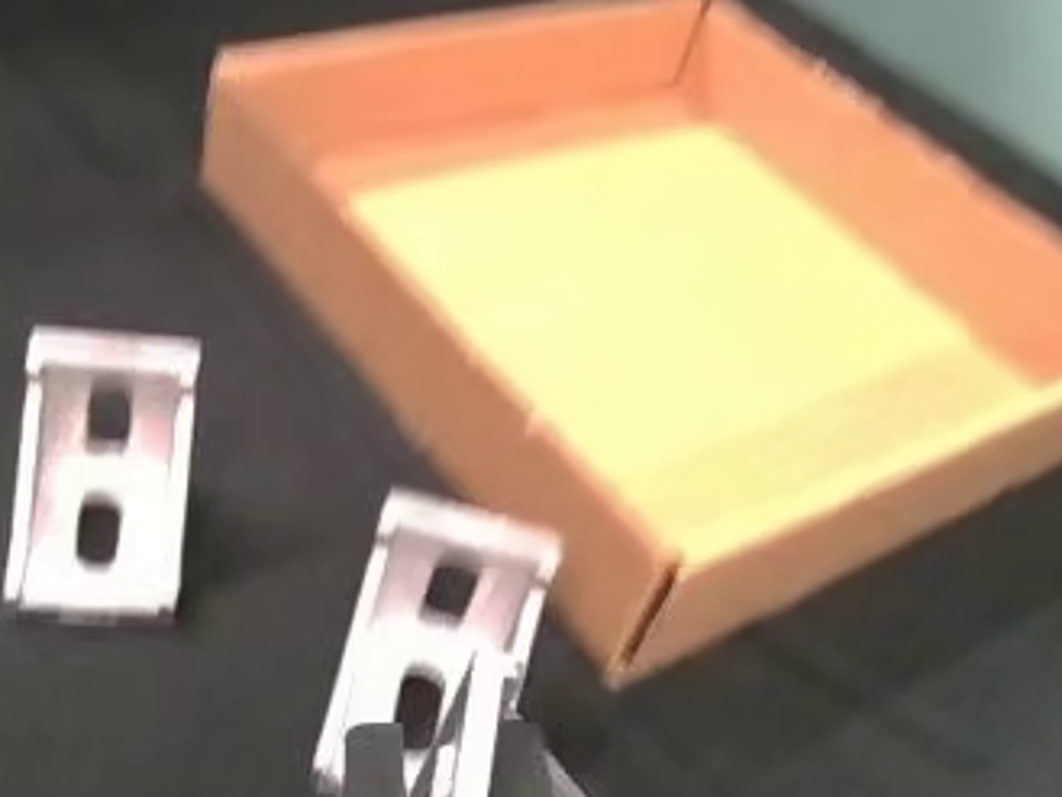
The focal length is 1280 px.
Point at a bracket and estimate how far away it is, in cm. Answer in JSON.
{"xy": [101, 495], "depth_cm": 27.8}
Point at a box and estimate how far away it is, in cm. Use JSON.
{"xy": [695, 317], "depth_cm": 38.2}
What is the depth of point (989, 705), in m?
0.29
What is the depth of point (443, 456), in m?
0.31
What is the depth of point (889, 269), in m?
0.42
